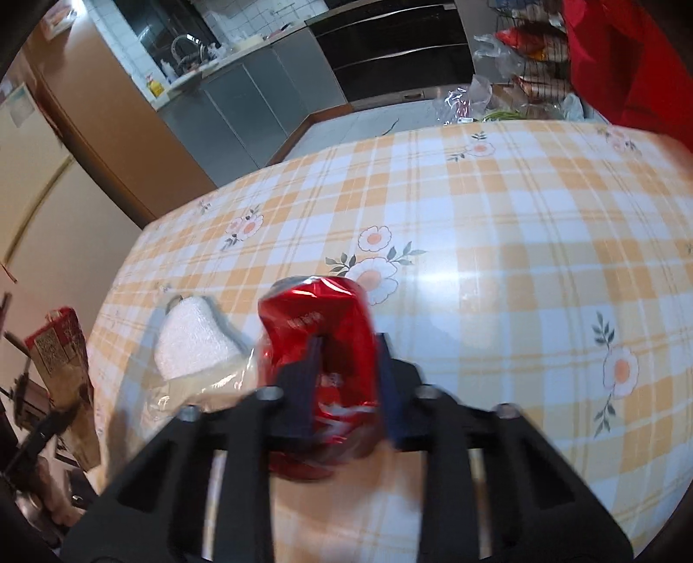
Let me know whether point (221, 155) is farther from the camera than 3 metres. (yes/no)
no
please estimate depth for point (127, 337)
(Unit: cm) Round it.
29 centimetres from the camera.
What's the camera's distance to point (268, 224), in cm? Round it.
Around 27 centimetres.
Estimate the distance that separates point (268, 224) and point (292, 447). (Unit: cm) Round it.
Close to 24 centimetres.
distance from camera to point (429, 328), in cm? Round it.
Point (429, 328) sits about 15 centimetres away.
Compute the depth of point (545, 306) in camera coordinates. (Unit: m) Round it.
It's 0.12 metres away.
